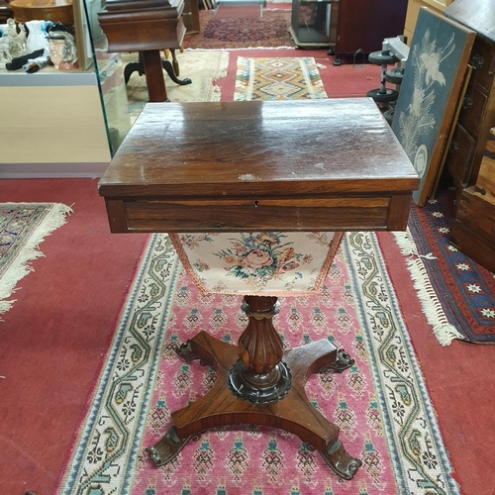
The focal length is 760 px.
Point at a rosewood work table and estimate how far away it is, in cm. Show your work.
Pixel: (259, 196)
Edges: (256, 422), (259, 104)
Span in pixels = √((259 - 256)² + (422 - 104)²) = 318 px
Actual span ≈ 63.8 cm
Distance from the camera = focal length × actual span / span in pixels = 760 × 63.8 / 318 = 152.5 cm
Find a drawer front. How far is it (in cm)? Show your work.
Pixel: (260, 215)
Edges: (109, 215), (406, 212)
Span in pixels = √((406 - 109)² + (215 - 212)²) = 297 px
Actual span ≈ 57.3 cm
Distance from the camera = focal length × actual span / span in pixels = 760 × 57.3 / 297 = 146.6 cm
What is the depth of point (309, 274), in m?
1.684
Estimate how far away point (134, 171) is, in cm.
147.0
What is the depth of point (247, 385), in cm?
192.2
